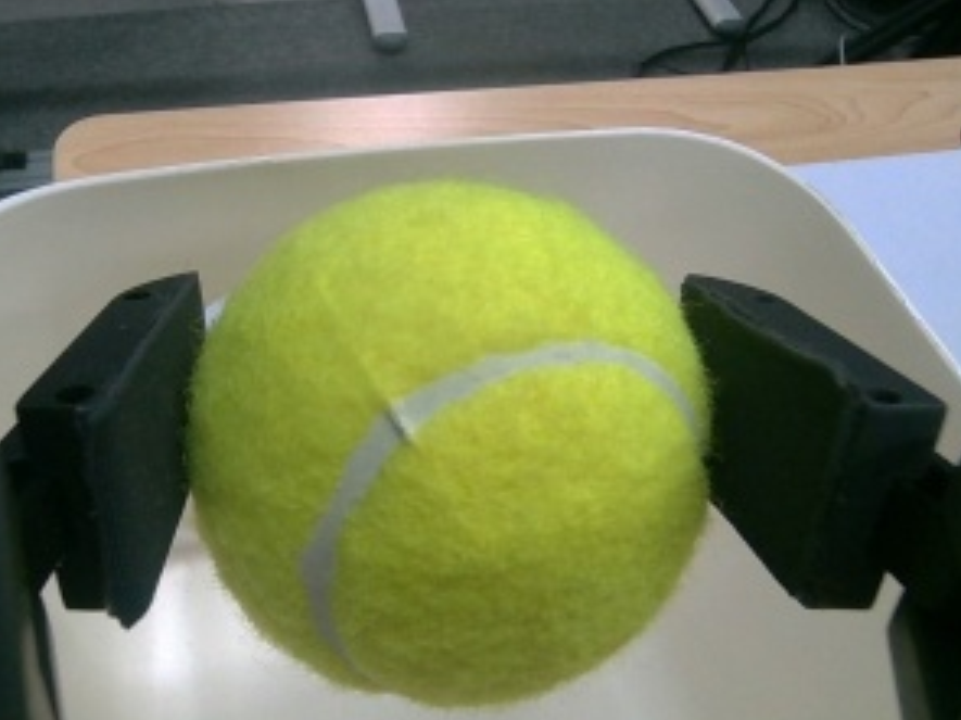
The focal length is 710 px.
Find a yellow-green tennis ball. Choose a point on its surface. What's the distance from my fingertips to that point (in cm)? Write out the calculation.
Where the fingertips would meet: at (424, 353), depth ≈ 10.8 cm
Yellow-green tennis ball: at (447, 428), depth ≈ 5.9 cm
Ahead = object depth - fingertip depth = 5.9 - 10.8 = -4.9 cm
Right of the fingertips ≈ 0.0 cm
Down from the fingertips ≈ 0.8 cm
Total distance = √(ahead² + right² + down²) = √((-4.9)² + 0.0² + 0.8²) = 5.0 cm
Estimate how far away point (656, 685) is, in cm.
22.1
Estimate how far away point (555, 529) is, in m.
0.062
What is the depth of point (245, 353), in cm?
6.9
